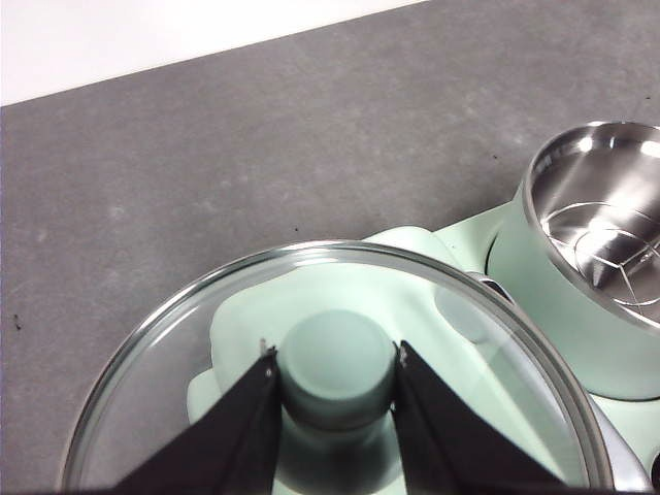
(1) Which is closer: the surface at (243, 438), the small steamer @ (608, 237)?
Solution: the surface at (243, 438)
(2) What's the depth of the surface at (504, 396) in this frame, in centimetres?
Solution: 16.9 cm
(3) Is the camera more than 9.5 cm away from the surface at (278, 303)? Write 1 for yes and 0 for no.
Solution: 1
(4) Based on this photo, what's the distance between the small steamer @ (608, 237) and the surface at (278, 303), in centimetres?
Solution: 25.8 cm
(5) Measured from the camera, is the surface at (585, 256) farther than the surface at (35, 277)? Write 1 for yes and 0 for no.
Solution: 0
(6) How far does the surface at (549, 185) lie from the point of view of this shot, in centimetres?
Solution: 30.2 cm
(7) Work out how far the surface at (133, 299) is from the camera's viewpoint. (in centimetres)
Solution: 38.0 cm
